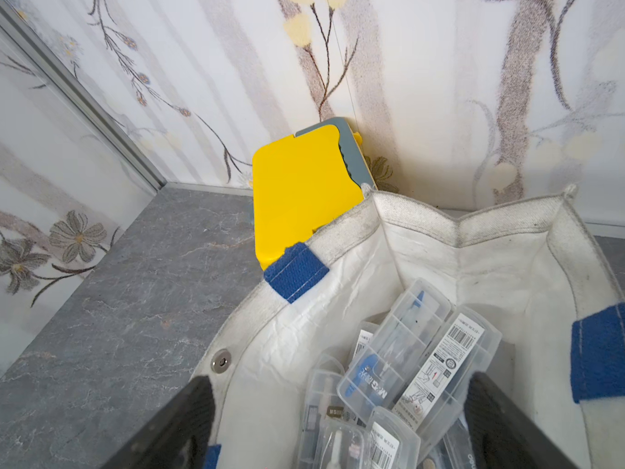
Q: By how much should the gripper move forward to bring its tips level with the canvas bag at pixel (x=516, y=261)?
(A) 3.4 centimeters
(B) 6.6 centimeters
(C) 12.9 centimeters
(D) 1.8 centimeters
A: C
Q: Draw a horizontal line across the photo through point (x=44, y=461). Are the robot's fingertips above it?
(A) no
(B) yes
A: B
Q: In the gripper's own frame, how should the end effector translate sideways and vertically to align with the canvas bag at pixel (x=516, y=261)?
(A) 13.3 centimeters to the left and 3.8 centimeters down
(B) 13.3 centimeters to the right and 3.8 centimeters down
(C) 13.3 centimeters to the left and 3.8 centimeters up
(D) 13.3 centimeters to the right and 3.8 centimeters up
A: B
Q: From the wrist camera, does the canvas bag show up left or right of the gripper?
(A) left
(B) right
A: B
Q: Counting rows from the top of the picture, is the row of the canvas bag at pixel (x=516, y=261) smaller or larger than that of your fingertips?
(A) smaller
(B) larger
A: A
